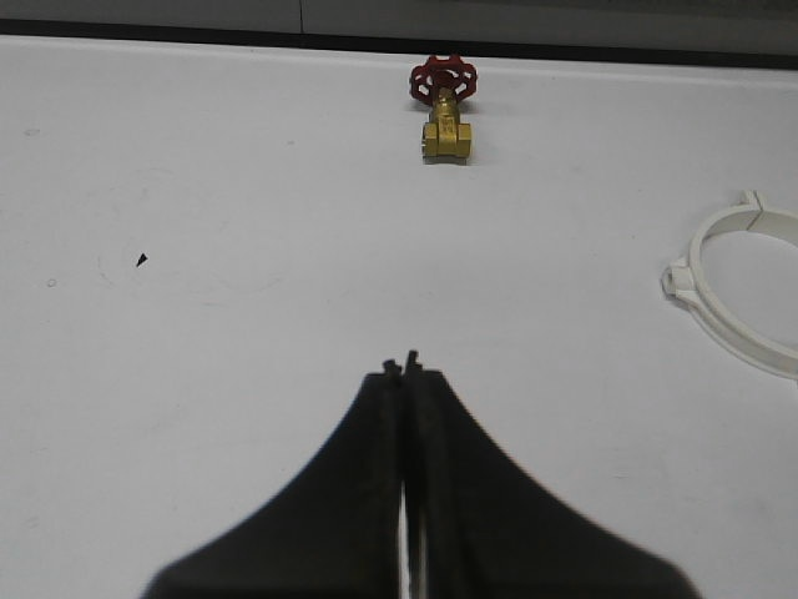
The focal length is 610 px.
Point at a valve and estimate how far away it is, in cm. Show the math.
Pixel: (442, 81)
Opposite edges: (441, 155), (444, 58)
Span in pixels = √((444 − 441)² + (155 − 58)²) = 97 px
Real span ≈ 7.3 cm
Distance = focal length × real span / span in pixels = 610 × 7.3 / 97 = 45.9 cm
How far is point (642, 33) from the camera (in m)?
0.53
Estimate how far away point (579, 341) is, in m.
0.37
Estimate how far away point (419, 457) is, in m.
0.10
